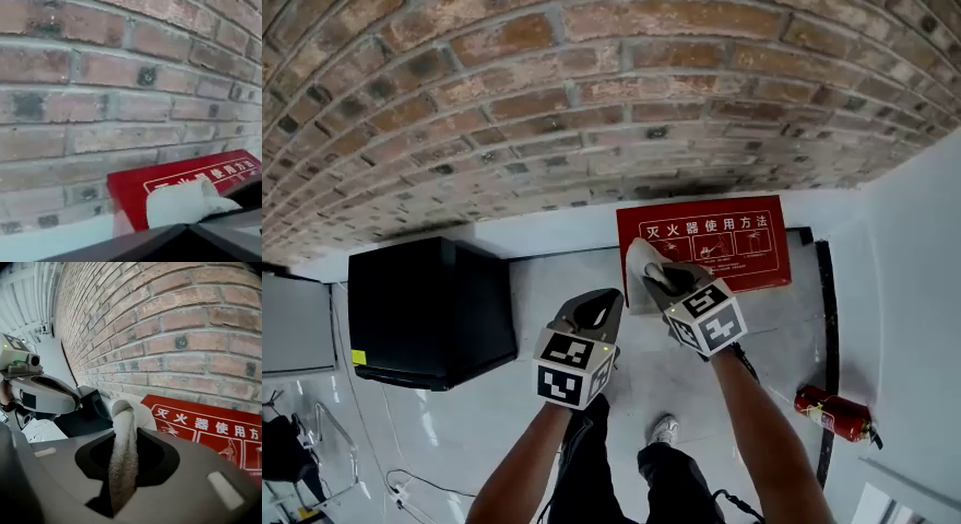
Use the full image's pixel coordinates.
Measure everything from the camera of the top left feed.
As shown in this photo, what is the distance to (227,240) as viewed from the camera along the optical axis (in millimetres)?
73

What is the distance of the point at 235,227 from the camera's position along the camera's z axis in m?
0.119

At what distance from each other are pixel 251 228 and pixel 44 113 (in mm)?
293

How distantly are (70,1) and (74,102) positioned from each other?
0.464 feet

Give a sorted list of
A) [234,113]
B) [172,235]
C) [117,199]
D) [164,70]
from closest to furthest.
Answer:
[172,235] → [117,199] → [164,70] → [234,113]

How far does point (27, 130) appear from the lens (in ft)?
0.909

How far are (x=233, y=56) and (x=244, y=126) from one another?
261 mm

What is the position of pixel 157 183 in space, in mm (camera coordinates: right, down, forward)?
(36, 77, 258)

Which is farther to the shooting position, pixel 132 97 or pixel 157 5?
pixel 132 97

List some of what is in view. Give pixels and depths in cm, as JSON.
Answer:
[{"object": "box", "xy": [155, 182], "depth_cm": 26.1}, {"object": "cloth", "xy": [181, 208], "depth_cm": 15.6}]

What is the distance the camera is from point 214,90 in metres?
0.388

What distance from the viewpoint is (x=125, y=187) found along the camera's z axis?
0.245m

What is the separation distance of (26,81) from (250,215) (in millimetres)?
304

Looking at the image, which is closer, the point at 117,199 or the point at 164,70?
the point at 117,199

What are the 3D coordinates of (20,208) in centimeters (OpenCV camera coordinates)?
(-21.6, 14.1, 32.7)

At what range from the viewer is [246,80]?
0.419 meters

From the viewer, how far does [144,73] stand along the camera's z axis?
308 millimetres

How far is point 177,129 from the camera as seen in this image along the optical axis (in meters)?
0.399
